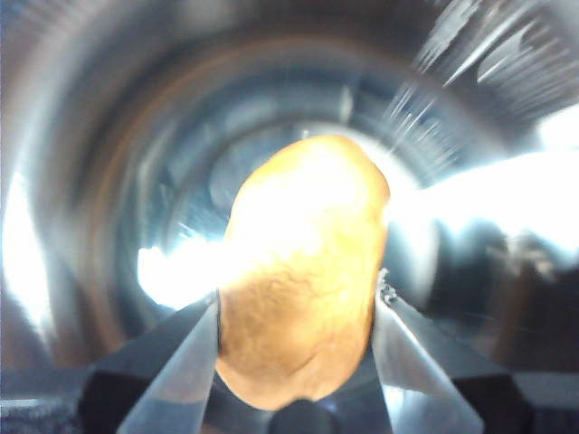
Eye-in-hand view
**Looking at the picture, what's the actual width of the orange-brown potato located at [302, 271], in millimeters?**
45 millimeters

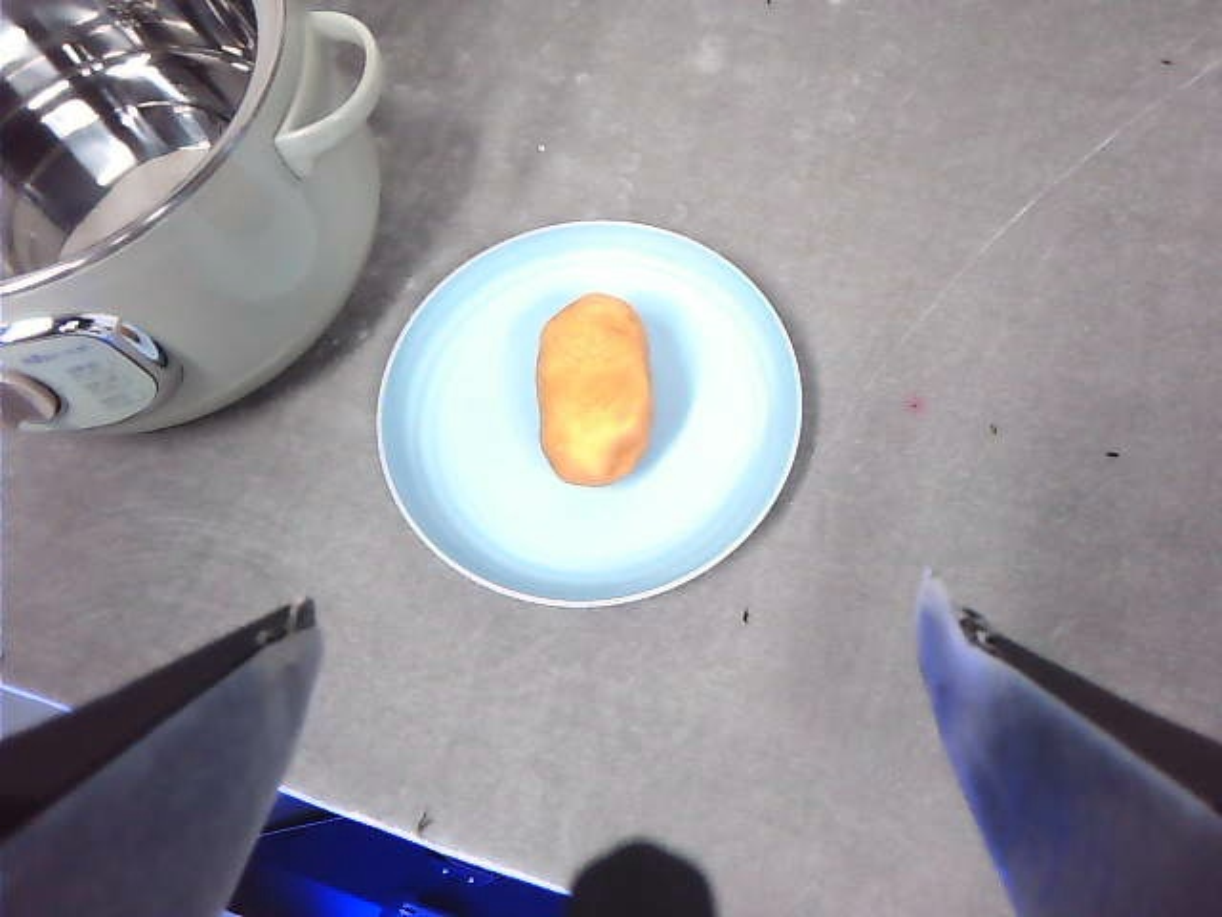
**Looking at the picture, what's the actual width of the potato located at [594, 388], in millimeters?**
51 millimeters

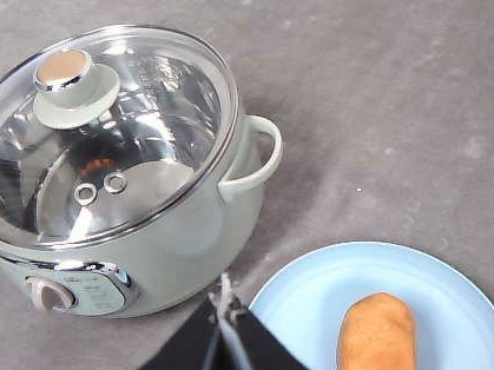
**Looking at the picture, what's the actual width of the steamer located at [190, 242], in millimeters?**
229 millimeters

